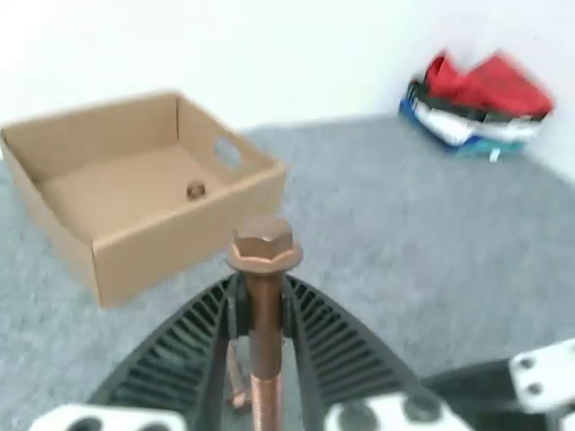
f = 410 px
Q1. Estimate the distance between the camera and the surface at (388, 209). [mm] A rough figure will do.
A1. approx. 495 mm

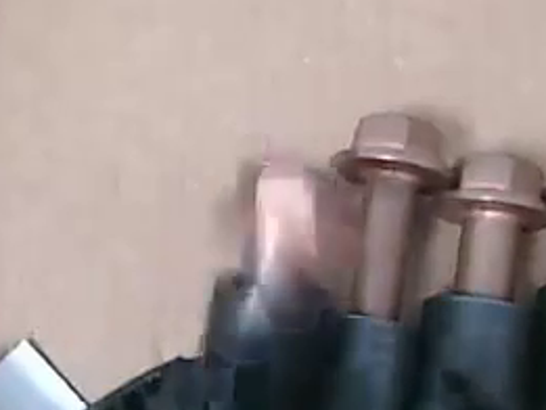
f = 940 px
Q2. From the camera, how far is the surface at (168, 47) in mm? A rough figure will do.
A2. approx. 174 mm

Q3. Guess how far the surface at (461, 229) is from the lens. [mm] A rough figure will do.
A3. approx. 161 mm

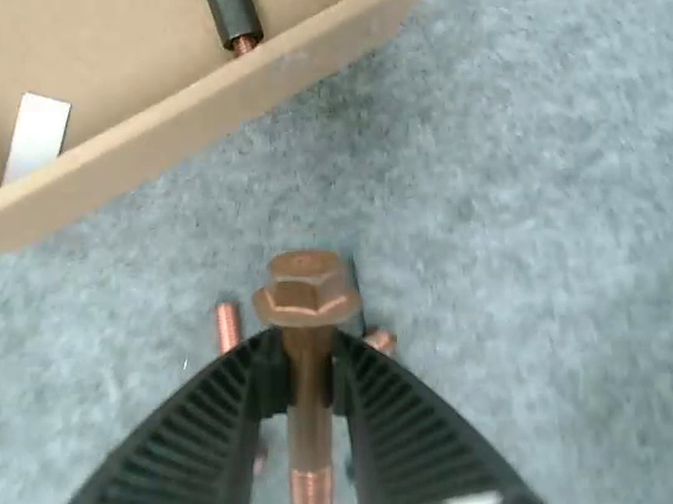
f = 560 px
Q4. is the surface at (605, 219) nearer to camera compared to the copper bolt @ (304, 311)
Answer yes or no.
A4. no

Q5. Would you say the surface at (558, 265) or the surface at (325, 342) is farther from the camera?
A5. the surface at (558, 265)

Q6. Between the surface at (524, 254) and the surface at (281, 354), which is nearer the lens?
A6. the surface at (281, 354)

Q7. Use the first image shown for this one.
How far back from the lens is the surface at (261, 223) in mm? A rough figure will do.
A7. approx. 111 mm

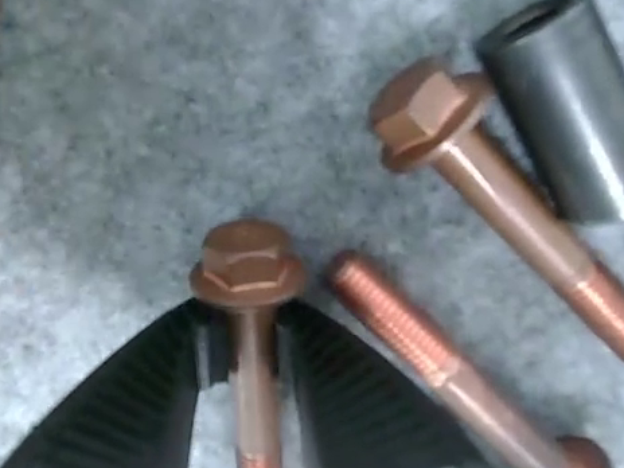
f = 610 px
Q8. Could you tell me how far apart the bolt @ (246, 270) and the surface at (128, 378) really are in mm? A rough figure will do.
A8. approx. 26 mm

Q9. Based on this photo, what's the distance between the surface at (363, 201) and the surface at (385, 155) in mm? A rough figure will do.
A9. approx. 16 mm

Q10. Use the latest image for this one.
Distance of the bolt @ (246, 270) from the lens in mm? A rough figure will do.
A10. approx. 100 mm

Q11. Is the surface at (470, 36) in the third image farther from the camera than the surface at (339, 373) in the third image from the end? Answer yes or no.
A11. yes

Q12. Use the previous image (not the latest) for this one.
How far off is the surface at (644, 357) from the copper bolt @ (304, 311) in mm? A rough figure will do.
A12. approx. 230 mm

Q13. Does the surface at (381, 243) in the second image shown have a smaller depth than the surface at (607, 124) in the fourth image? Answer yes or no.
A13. no

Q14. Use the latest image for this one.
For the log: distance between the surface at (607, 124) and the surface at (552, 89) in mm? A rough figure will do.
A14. approx. 10 mm

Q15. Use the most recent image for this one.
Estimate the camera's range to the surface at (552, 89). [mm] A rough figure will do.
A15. approx. 92 mm

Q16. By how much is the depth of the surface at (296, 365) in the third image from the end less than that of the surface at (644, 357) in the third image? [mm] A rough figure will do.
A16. 142 mm

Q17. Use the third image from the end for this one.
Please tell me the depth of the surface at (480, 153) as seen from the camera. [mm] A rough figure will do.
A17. approx. 157 mm

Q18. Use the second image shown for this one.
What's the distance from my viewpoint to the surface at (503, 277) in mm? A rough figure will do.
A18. approx. 152 mm

